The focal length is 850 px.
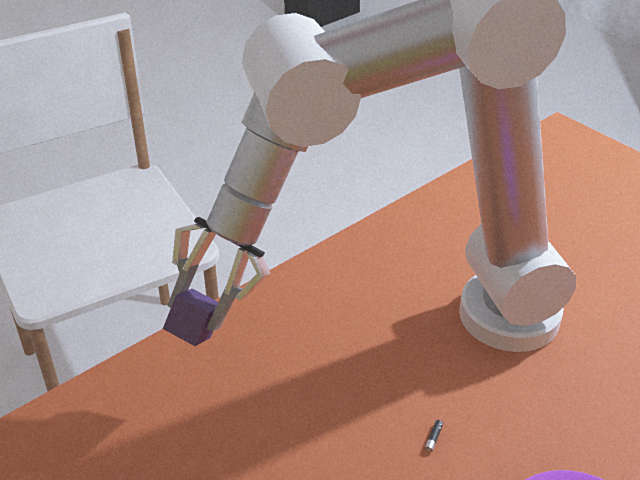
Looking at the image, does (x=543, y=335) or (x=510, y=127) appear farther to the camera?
(x=543, y=335)

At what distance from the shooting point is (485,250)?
3.621ft

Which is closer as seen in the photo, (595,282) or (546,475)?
(546,475)

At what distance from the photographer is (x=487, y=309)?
45.28 inches

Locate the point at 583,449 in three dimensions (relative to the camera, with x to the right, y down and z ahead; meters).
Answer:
(0.316, 0.251, 1.016)

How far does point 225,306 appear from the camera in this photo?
0.986 meters

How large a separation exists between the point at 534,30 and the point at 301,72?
235 mm

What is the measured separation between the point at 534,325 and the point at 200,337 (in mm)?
447

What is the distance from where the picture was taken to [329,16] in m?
3.707

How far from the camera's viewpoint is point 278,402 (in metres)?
1.070

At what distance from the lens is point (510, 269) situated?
42.15 inches

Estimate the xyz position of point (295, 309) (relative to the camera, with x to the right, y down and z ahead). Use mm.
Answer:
(-35, 99, 1199)

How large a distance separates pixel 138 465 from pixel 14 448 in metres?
0.154

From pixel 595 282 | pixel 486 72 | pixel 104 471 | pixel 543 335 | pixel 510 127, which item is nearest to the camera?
pixel 486 72

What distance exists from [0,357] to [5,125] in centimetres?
68.6

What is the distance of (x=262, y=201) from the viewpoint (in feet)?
3.111

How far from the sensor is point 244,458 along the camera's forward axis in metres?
1.004

